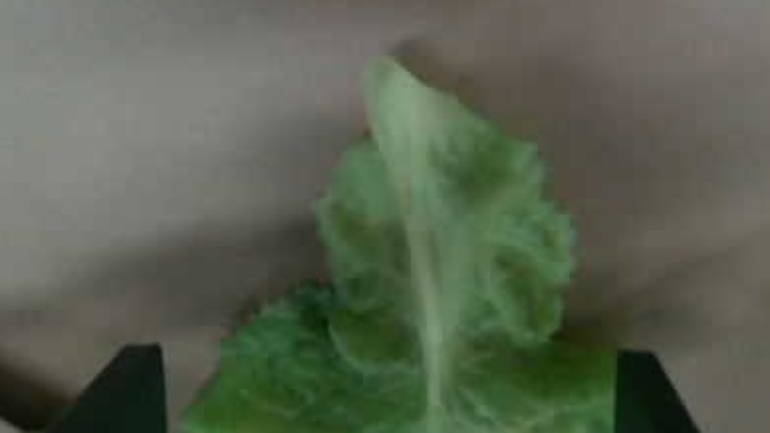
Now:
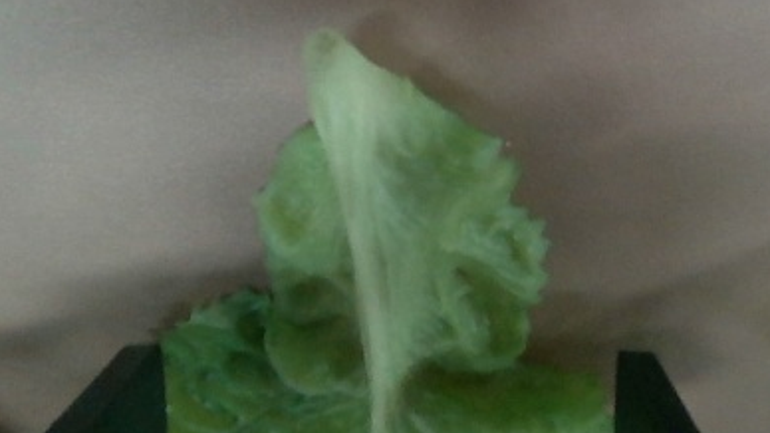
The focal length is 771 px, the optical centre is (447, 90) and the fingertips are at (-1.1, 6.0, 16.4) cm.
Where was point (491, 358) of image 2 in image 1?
[530, 335]
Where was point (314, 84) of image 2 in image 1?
[374, 103]
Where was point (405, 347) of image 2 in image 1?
[455, 328]
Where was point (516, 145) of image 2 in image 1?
[544, 143]
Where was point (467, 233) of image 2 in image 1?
[506, 226]
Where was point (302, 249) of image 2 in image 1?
[360, 246]
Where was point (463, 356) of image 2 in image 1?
[505, 334]
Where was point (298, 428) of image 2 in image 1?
[360, 404]
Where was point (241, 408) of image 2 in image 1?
[308, 389]
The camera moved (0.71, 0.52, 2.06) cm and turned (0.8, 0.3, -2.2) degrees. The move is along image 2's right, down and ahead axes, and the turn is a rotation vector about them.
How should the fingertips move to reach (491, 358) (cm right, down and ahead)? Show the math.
Match in image 1: (530, 335)
Lens distortion: small
With the camera's turn undone = (530, 335) rotated by (-0.8, -0.3, 2.2) degrees = (517, 350)
Disparity in x = 517 - 491 = 26 px
Pixels from centre = 517 - 447 = 70 px
Depth = (focal length * move right - pixels from centre * move ahead) / disparity = (771 * 0.71 - 70 * 2.06) / 26 = (547.41 - 144.2) / 26 = 403.21 / 26 = 15.5 cm
Right of the camera = (x - centre x) * depth / focal length = (491 - 447) * 15.5 / 771 = 0.9 cm
Down from the camera = (y - centre y) * depth / focal length = (358 - 90) * 15.5 / 771 = 5.4 cm
From the fingertips = (right, down, depth) - fingertips = (0.9, 5.4, 15.5) - (-1.1, 6.0, 16.4) = (2.0, -0.6, -0.9) cm
Between the fingers? yes
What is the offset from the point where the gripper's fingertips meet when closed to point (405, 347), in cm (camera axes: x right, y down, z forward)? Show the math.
Match in image 1: (455, 328)
Lens distortion: small
With the camera's turn undone = (455, 328) rotated by (-0.8, -0.3, 2.2) degrees = (442, 340)
Disparity in x = 442 - 405 = 37 px
Pixels from centre = 442 - 447 = -5 px
Depth = (focal length * move right - pixels from centre * move ahead) / disparity = (771 * 0.71 - (-5) * 2.06) / 37 = (547.41 - (-10.3)) / 37 = 557.71 / 37 = 15.1 cm
Right of the camera = (x - centre x) * depth / focal length = (405 - 447) * 15.1 / 771 = -0.8 cm
Down from the camera = (y - centre y) * depth / focal length = (347 - 90) * 15.1 / 771 = 5.0 cm
From the fingertips = (right, down, depth) - fingertips = (-0.8, 5.0, 15.1) - (-1.1, 6.0, 16.4) = (0.3, -1.0, -1.3) cm
Between the fingers? maybe
